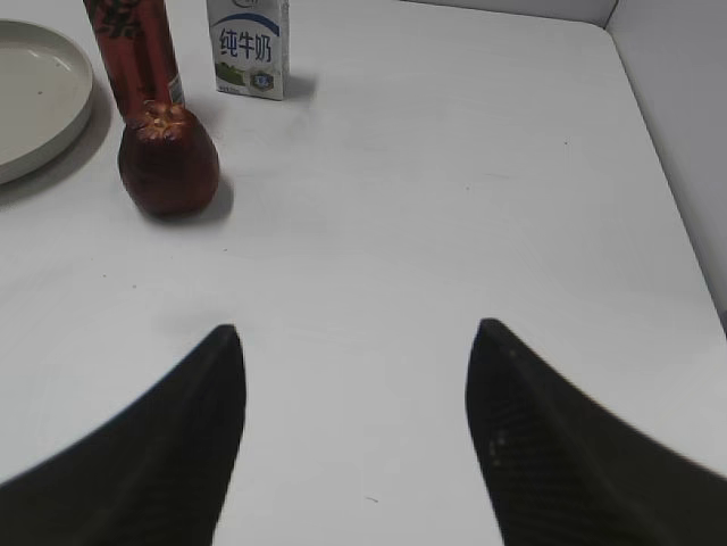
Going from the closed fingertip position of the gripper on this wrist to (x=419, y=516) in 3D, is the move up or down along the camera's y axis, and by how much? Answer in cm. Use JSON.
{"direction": "down", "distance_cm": 12.5}

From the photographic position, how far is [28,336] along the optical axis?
0.390 meters

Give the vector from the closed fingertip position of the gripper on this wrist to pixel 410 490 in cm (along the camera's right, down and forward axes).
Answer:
(2.7, 11.4, 20.8)

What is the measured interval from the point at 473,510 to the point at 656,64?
1.523ft

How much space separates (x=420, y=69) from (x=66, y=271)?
0.396 m

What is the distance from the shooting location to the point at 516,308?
0.407 meters

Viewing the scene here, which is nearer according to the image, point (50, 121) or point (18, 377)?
point (18, 377)

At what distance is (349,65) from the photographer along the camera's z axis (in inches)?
23.68

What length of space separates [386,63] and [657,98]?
27.4cm

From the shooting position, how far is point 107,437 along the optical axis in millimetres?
75

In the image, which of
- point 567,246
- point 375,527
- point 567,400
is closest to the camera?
point 567,400

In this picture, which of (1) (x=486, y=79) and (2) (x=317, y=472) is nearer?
(2) (x=317, y=472)

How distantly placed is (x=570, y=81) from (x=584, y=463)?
1.951 ft

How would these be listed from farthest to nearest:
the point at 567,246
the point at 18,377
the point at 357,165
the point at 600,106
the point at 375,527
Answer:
the point at 600,106, the point at 357,165, the point at 567,246, the point at 18,377, the point at 375,527

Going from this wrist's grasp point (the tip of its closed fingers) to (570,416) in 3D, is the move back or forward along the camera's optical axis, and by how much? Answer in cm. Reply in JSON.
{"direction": "back", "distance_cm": 3.6}

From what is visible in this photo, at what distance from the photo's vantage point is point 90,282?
0.417 metres

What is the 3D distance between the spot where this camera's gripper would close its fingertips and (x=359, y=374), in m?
0.259

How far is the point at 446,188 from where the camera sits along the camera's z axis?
487 millimetres

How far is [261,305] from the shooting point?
0.406 metres

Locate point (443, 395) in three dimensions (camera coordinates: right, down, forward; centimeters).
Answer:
(5.1, 9.3, 36.4)

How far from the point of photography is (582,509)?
73 millimetres

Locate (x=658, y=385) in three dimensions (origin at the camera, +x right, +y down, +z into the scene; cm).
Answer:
(19.3, 8.7, 37.1)

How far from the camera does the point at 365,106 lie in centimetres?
55.8

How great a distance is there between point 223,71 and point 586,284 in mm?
386

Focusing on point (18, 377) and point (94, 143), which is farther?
point (94, 143)

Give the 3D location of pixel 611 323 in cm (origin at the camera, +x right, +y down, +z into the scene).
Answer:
(17.5, 5.1, 40.0)

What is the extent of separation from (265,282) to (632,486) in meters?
0.368
